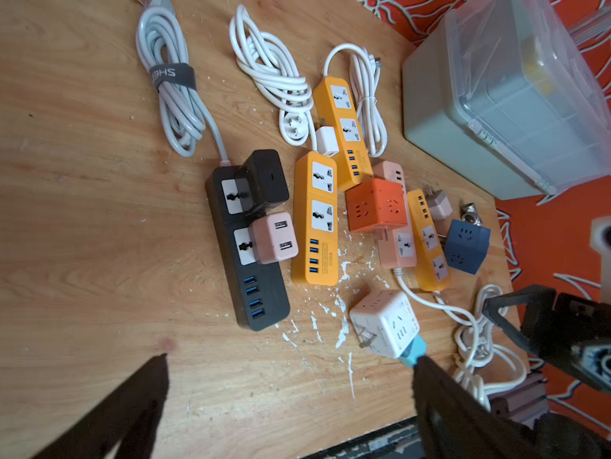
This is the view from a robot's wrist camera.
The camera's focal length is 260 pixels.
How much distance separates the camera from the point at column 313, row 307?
around 32.3 cm
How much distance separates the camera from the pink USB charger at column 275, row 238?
around 22.6 cm
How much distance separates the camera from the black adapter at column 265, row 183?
around 22.6 cm
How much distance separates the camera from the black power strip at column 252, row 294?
around 25.0 cm
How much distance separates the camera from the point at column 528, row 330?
around 28.9 cm
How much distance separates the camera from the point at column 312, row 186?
around 32.0 cm
